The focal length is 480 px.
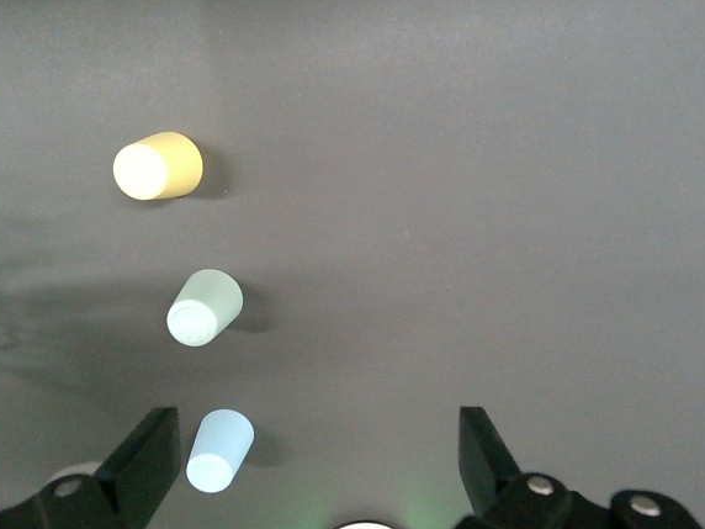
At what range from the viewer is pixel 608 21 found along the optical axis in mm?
510

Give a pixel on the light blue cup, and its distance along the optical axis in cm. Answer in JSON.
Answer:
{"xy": [218, 449], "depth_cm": 58.3}

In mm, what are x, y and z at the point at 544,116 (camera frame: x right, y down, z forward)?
(216, -167, 538)

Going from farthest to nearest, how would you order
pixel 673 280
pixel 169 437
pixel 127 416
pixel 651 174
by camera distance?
pixel 127 416 → pixel 673 280 → pixel 651 174 → pixel 169 437

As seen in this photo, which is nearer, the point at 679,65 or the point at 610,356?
the point at 679,65

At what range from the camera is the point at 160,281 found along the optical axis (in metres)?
0.595

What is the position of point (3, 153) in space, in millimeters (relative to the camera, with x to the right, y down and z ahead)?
(-415, -132, 548)

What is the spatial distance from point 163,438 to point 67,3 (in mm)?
556

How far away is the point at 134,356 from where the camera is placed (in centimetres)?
62.4

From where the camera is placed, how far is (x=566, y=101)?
0.533m

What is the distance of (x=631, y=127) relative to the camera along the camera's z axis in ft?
1.777

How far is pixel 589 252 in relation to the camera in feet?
1.915

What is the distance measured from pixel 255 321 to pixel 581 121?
17.88 inches

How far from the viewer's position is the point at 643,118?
53.9cm

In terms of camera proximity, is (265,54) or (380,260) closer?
(265,54)

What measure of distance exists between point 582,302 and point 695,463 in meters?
0.302

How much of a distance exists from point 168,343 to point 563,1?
61.4cm

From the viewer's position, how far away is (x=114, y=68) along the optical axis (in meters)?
0.521
